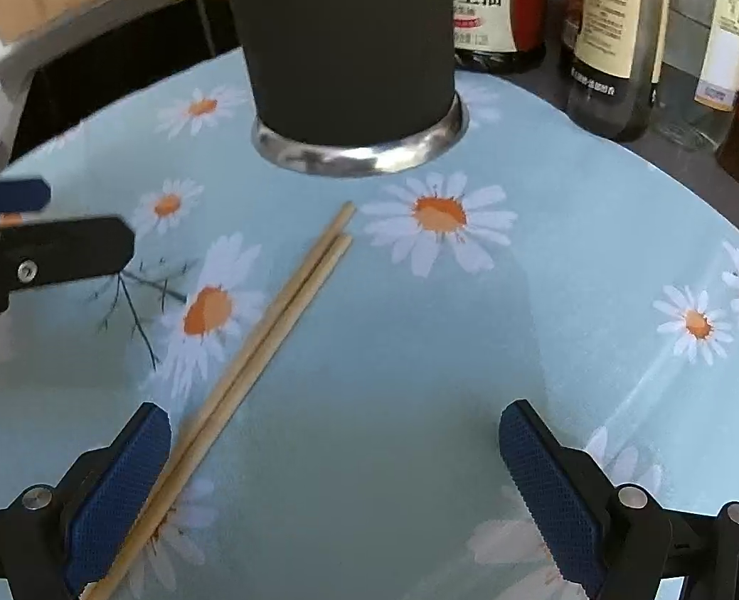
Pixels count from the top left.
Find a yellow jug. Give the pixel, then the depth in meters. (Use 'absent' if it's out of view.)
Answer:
absent
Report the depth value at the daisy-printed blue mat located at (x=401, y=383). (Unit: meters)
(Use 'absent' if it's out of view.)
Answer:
0.133 meters
